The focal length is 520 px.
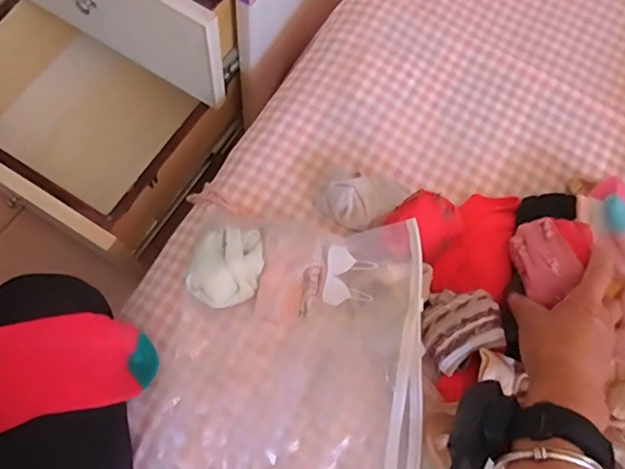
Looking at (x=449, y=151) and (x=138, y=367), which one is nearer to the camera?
(x=138, y=367)

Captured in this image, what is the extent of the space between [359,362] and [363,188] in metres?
0.17

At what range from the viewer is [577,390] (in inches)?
14.34

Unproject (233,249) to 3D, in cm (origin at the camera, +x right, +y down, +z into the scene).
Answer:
(-7.5, 1.4, 49.7)

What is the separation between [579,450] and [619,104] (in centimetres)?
45.2

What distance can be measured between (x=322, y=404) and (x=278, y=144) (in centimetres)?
27.9

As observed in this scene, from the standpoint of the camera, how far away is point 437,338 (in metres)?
0.48

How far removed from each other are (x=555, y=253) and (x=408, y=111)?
227 mm

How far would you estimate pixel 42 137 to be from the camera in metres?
0.81

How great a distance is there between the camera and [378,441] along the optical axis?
478mm

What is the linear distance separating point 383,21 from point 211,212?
31.2 centimetres

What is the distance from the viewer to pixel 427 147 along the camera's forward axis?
1.928ft

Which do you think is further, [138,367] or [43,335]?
[138,367]

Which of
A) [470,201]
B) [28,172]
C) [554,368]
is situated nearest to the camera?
[554,368]

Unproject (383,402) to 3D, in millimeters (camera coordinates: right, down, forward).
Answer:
(66, 156, 487)

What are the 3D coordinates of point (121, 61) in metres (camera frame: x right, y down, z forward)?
(-0.308, -0.278, 0.842)

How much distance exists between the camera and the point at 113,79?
0.84m

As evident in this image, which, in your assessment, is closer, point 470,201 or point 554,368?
point 554,368

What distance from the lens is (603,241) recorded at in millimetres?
508

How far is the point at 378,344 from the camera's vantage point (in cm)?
50.1

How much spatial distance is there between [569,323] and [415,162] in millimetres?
242

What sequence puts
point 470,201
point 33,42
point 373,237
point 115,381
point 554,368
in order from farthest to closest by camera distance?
point 33,42
point 470,201
point 373,237
point 115,381
point 554,368

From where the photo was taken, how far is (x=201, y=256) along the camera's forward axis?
0.50m
